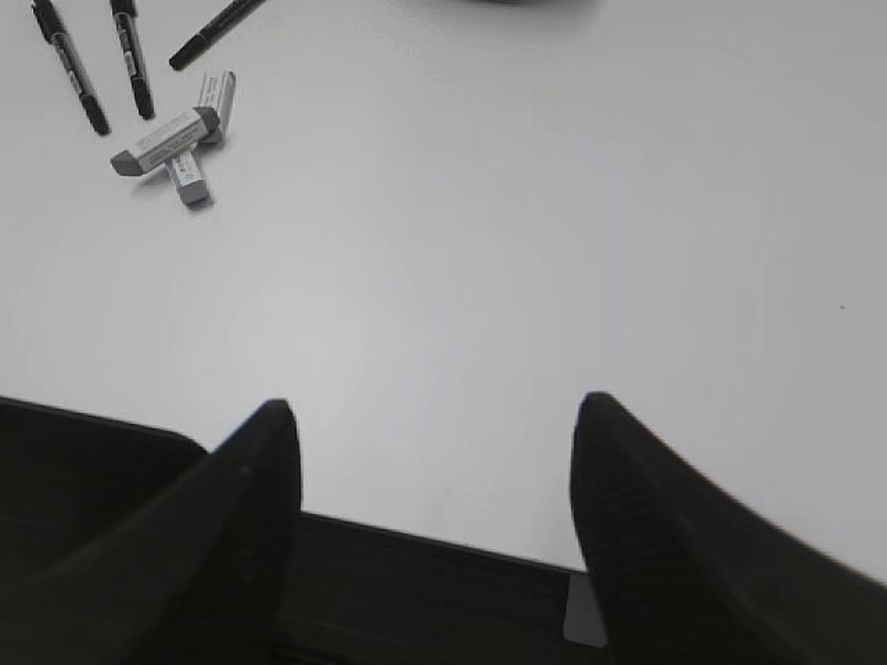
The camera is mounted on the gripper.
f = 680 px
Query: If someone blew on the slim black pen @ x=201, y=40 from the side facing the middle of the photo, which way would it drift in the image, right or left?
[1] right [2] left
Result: [2]
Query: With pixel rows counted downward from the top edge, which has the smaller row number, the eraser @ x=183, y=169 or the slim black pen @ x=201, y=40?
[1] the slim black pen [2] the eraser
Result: [1]
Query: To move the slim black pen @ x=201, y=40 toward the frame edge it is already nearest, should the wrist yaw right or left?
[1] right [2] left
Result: [1]
